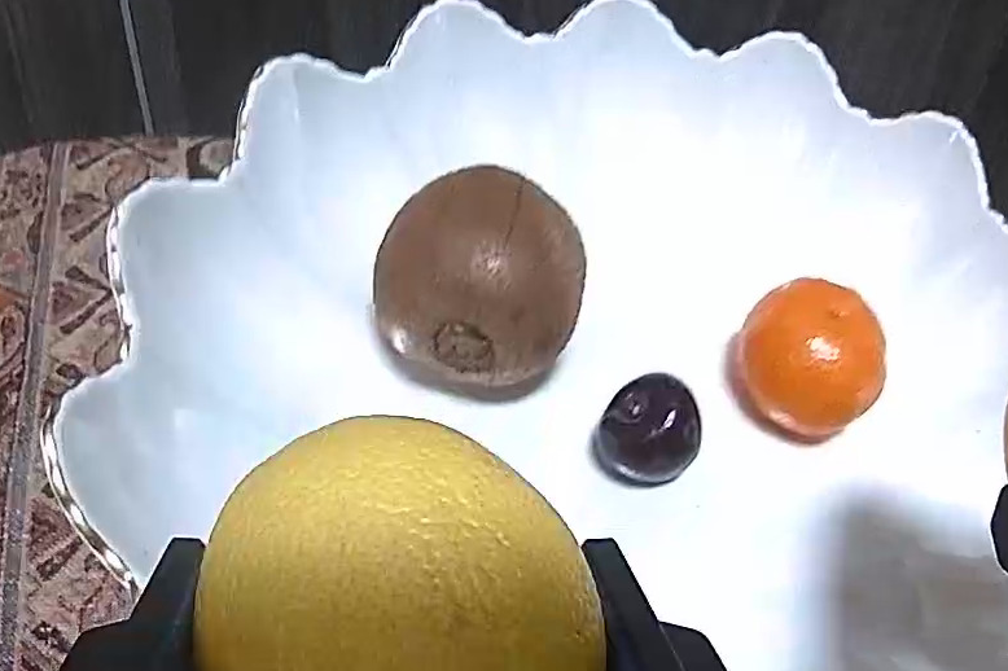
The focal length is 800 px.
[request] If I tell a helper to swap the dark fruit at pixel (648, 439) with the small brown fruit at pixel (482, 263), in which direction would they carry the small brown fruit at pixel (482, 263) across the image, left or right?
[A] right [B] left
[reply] A
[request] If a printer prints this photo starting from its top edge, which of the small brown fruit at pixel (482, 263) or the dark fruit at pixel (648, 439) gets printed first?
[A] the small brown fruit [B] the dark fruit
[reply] A
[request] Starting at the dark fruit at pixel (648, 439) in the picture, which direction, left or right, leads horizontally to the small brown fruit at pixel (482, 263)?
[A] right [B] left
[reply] B
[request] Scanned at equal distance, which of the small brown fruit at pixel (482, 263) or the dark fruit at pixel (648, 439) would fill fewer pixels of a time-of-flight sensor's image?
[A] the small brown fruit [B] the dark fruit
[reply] B
